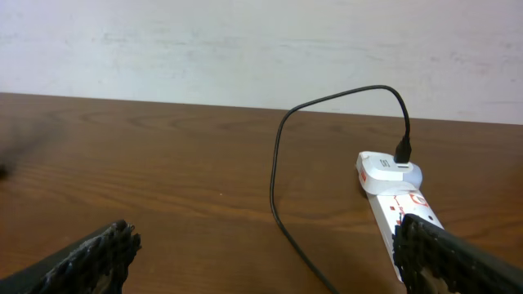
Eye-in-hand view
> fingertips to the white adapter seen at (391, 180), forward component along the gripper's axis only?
8.3 in.
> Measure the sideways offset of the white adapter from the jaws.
Right 6.4 in.
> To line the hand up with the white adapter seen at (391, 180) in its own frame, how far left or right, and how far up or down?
Right 6.4 in / down 4.1 in.
